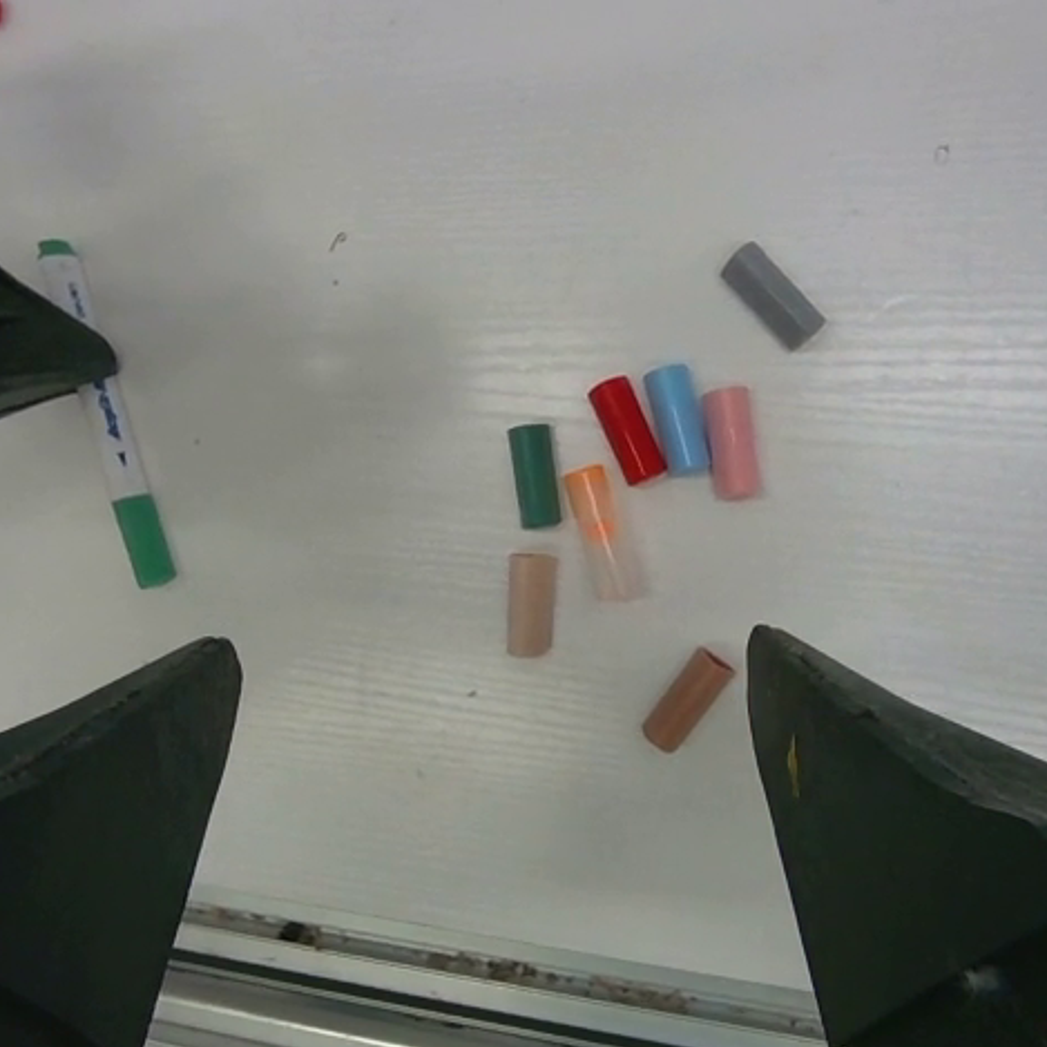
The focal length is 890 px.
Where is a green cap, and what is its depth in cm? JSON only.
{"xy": [137, 512], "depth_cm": 29.6}
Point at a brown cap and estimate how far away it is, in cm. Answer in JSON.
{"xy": [686, 702], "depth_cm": 25.3}
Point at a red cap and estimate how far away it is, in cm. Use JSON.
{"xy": [617, 407], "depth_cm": 25.2}
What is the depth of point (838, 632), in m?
0.25
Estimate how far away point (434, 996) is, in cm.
29.4
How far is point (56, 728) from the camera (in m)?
0.10
